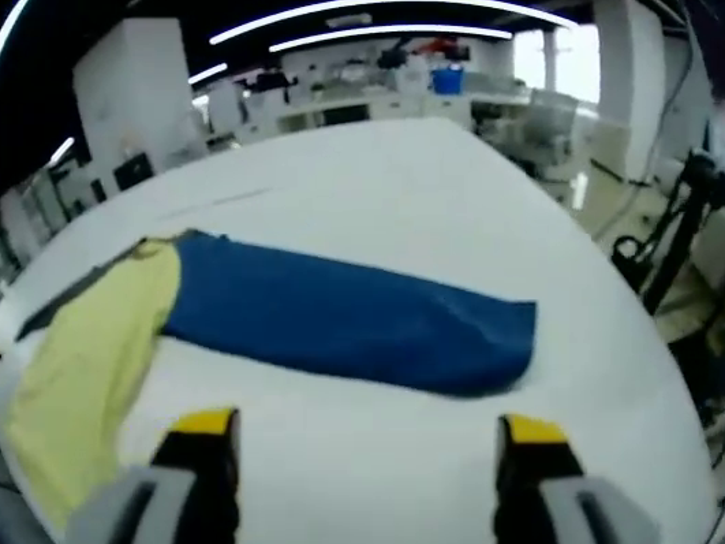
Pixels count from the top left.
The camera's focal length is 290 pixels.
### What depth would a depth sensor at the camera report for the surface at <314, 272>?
258 mm, roughly.

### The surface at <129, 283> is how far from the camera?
Maybe 300 mm.

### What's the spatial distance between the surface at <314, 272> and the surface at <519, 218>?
About 238 mm, straight-line.

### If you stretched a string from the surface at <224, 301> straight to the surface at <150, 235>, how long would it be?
Somewhere around 348 mm.

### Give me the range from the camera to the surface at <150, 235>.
Depth: 433 mm.

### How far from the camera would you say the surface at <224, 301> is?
242 mm from the camera.

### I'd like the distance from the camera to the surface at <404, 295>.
Roughly 219 mm.

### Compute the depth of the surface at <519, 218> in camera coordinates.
Estimated at 295 mm.

